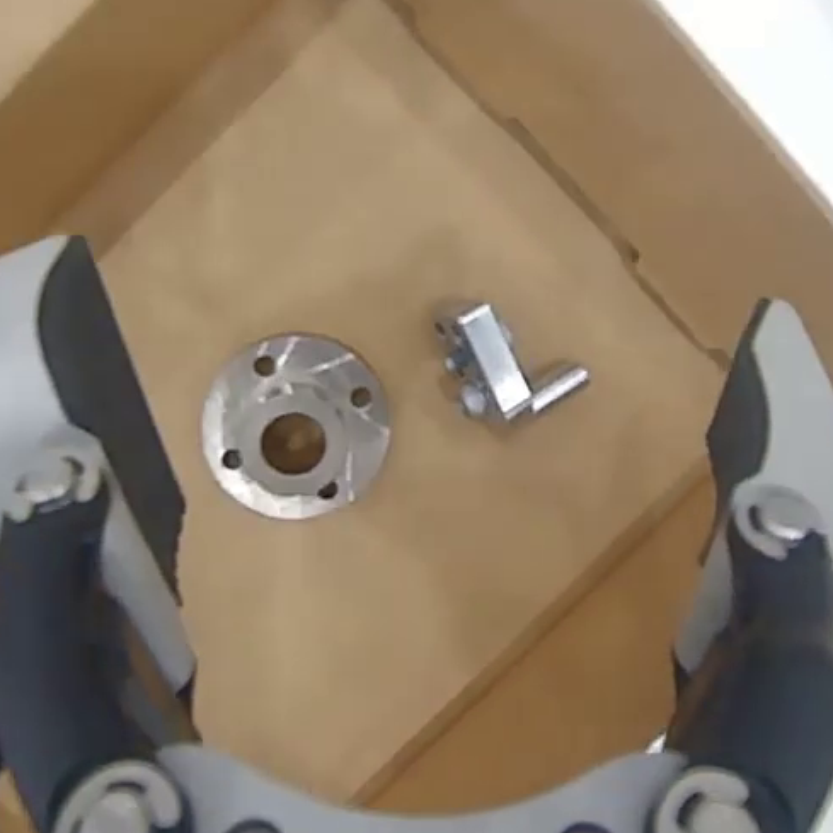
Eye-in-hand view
Edge to edge, how wide is the round metal flange at (298, 436)?
Answer: A gripper closing on the round metal flange at (298, 436) needs an opening of about 0.056 meters.
Give me the depth of the round metal flange at (298, 436).
Answer: From the look of it, the round metal flange at (298, 436) is 0.251 meters from the camera.
I'd like the distance from the camera to the small metal bracket at (481, 343).
Answer: The small metal bracket at (481, 343) is at a depth of 0.242 meters.
